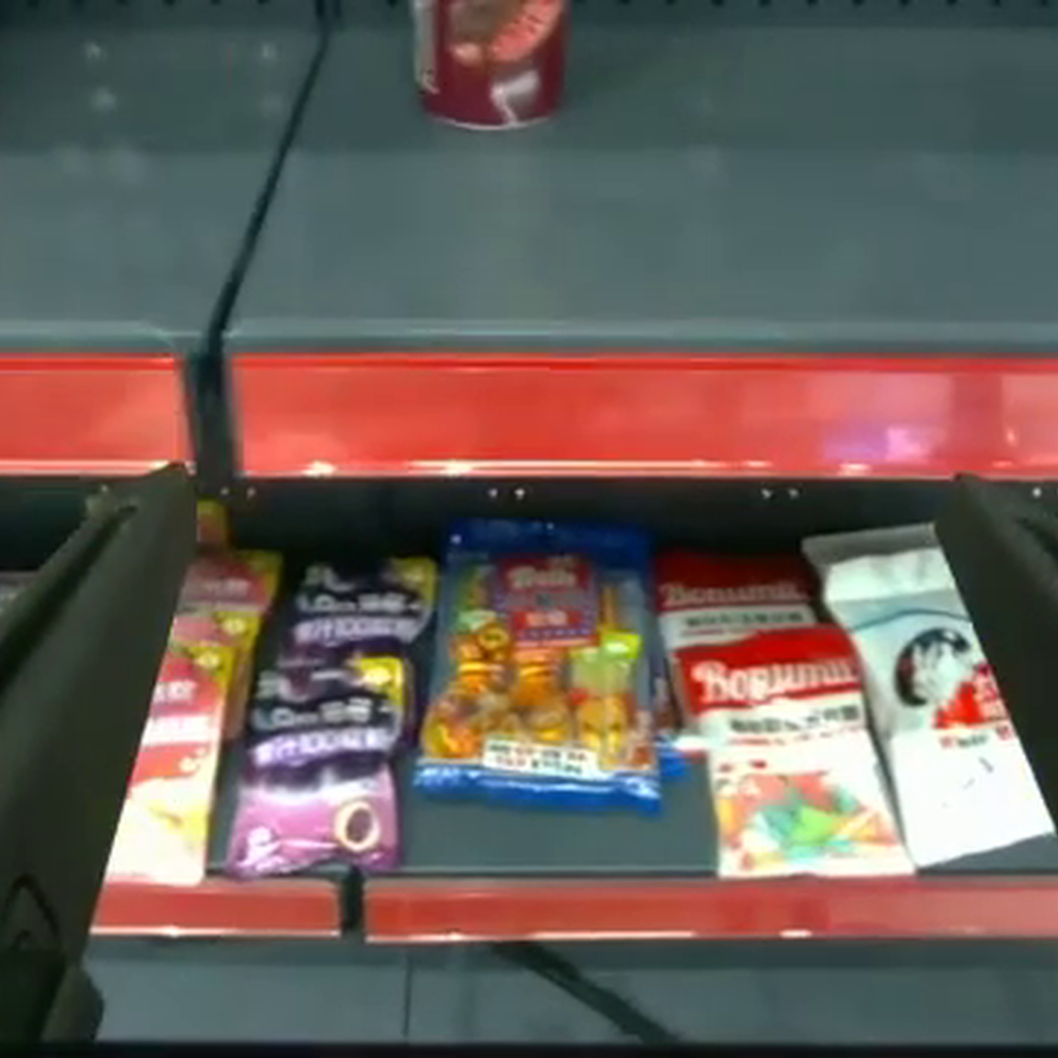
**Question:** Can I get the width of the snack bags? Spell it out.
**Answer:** fifteen centimetres

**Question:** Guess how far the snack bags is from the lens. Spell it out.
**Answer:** sixty-nine centimetres

